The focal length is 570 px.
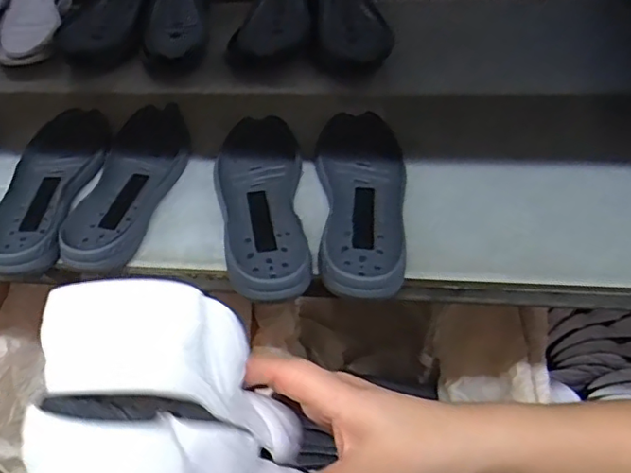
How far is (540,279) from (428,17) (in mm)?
572

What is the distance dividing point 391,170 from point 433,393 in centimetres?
71.0

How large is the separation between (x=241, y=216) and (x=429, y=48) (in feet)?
1.531

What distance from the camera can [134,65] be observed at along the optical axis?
0.895 m

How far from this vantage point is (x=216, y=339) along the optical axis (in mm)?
252

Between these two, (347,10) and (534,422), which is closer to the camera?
(534,422)

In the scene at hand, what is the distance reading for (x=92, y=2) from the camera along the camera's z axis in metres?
1.032

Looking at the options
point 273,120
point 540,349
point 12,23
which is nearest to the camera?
point 273,120

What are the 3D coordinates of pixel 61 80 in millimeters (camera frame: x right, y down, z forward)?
(-410, -251, 883)

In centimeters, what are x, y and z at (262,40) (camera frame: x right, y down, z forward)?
(-8.7, -30.8, 90.7)

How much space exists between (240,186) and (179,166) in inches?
3.80

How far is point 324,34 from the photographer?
0.891 meters

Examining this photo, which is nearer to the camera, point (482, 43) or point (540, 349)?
point (482, 43)

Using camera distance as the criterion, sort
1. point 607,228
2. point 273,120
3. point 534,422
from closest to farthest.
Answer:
point 534,422, point 607,228, point 273,120

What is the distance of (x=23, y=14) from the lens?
3.156 ft

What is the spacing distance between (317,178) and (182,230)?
18.0cm

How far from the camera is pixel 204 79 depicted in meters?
0.880

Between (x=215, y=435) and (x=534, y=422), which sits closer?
(x=215, y=435)

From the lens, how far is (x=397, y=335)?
1.378 meters

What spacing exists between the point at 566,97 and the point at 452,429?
2.215 ft

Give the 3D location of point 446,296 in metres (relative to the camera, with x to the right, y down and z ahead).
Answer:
(0.139, 0.066, 0.652)

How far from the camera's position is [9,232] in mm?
635

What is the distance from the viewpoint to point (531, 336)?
3.576ft
